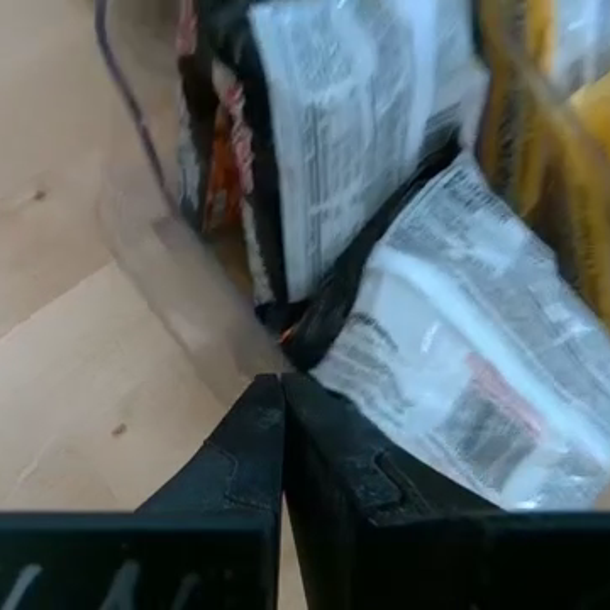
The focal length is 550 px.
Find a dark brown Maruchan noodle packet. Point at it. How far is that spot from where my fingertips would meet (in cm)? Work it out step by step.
Where the fingertips would meet: pixel (284, 405), depth ≈ 11.0 cm
Dark brown Maruchan noodle packet: pixel (309, 338), depth ≈ 19.1 cm
Ahead = object depth - fingertip depth = 19.1 - 11.0 = 8.1 cm
Right of the fingertips ≈ 1.6 cm
Down from the fingertips ≈ -0.9 cm
Total distance = sqrt(ahead^2 + right^2 + down^2) = sqrt(8.1^2 + 1.6^2 + (-0.9)^2) = 8.3 cm
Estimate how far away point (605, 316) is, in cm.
27.6
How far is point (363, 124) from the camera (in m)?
0.169
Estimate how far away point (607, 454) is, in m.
0.188
